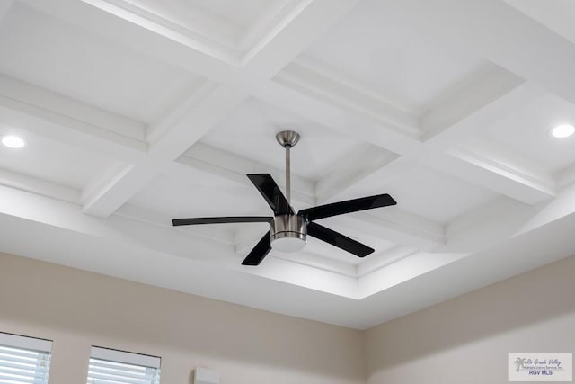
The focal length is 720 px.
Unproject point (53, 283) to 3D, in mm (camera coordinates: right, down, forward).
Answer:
(-1391, 545, 4250)

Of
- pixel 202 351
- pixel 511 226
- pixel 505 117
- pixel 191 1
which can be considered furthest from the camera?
pixel 202 351

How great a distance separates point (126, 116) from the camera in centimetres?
334

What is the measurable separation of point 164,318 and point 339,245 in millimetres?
1596

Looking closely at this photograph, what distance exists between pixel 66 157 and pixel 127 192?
350 mm

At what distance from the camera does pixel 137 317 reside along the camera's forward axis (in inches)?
177

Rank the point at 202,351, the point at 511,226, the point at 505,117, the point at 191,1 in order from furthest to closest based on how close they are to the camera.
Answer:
1. the point at 202,351
2. the point at 511,226
3. the point at 505,117
4. the point at 191,1

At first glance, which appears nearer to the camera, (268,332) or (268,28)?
(268,28)

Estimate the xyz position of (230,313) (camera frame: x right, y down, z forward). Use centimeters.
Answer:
(-39, 83, 489)

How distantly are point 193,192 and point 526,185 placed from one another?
176cm

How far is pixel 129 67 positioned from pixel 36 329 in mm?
1881

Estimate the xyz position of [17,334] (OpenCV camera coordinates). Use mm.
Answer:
(-1516, 802, 4016)

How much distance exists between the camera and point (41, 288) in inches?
165

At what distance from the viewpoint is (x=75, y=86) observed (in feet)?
10.2

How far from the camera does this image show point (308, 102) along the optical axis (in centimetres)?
299

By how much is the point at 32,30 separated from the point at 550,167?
8.40ft

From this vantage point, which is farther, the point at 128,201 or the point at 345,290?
the point at 345,290

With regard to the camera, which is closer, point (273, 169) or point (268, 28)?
point (268, 28)

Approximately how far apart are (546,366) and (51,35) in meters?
3.15

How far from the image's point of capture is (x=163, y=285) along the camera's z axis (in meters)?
4.63

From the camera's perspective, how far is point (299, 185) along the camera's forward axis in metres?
3.84

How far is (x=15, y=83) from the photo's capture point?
10.1 feet

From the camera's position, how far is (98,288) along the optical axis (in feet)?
14.4
